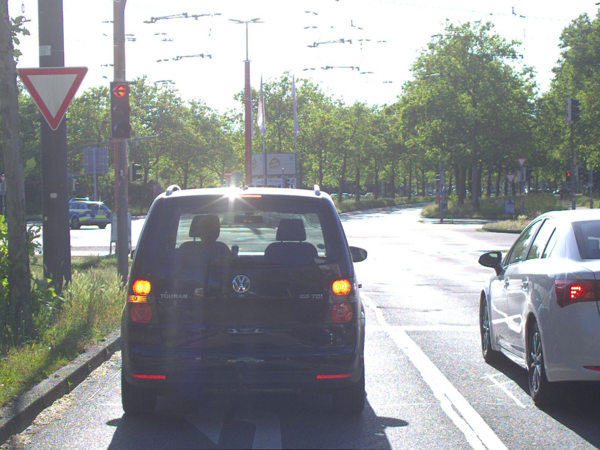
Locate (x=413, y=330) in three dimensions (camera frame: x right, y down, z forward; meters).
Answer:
(1.35, 1.25, 15.35)

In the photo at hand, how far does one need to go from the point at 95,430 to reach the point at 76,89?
23.5 feet

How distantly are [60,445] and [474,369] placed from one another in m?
4.99

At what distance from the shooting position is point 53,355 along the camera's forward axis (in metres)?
11.0

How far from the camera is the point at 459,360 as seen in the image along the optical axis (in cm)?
1242

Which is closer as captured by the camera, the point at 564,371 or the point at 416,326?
the point at 564,371

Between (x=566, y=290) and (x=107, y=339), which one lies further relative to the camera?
(x=107, y=339)

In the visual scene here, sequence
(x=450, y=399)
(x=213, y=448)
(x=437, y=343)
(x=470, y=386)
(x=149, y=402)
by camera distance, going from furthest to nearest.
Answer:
(x=437, y=343) > (x=470, y=386) > (x=450, y=399) > (x=149, y=402) > (x=213, y=448)

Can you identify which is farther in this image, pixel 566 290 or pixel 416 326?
pixel 416 326

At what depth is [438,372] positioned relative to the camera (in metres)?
11.5

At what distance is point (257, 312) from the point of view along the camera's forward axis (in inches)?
336

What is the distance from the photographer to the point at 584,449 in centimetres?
801

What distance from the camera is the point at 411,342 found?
14.0 meters

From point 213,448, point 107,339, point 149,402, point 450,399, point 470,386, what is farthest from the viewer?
point 107,339

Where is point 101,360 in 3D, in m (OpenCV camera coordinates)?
(-1.77, 1.20, 11.41)

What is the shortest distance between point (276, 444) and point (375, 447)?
0.63 m

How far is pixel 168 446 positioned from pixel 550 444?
2.42 meters

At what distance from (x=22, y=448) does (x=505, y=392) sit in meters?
4.18

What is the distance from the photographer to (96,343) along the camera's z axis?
483 inches

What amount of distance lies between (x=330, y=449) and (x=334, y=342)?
81 cm

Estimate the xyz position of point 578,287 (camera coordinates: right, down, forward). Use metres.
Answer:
(1.89, 0.42, 8.78)

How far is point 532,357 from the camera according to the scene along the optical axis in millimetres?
10241

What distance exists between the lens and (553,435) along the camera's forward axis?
8514mm
